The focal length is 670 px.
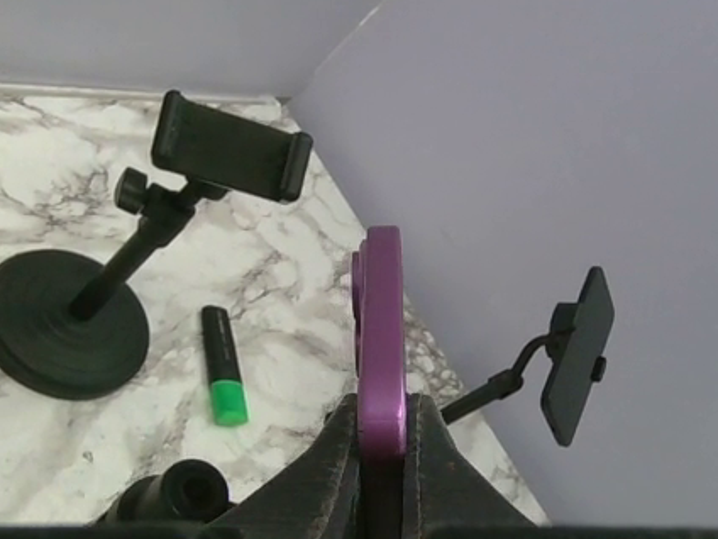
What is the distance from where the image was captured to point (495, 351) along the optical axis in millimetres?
809

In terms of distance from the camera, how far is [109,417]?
46.2cm

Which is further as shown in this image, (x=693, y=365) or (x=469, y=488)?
(x=693, y=365)

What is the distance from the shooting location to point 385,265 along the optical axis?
14.1cm

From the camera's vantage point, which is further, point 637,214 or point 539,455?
point 539,455

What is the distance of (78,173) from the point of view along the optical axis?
0.57 m

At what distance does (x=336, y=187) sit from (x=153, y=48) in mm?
272

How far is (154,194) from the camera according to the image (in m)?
0.39

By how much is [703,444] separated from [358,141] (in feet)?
1.80

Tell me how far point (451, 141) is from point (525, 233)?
140 mm

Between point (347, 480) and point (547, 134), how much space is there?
2.274 feet

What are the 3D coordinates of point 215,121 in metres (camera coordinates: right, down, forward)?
(-0.070, -0.072, 0.343)

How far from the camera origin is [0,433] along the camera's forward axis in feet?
1.34

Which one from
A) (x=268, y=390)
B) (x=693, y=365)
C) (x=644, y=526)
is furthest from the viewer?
(x=644, y=526)

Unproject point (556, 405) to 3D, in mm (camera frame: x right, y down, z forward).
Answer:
(150, 103, 486)

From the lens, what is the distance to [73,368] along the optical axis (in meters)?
0.45

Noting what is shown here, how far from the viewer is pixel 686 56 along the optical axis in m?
0.64

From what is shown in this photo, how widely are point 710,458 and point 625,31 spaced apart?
1.539ft

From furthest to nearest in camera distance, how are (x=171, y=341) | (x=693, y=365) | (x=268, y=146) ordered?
(x=693, y=365), (x=171, y=341), (x=268, y=146)

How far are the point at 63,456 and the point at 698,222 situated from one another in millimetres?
610

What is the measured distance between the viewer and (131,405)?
0.48 metres

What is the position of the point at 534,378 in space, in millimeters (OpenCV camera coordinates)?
(213, 133, 785)

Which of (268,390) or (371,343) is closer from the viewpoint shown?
(371,343)
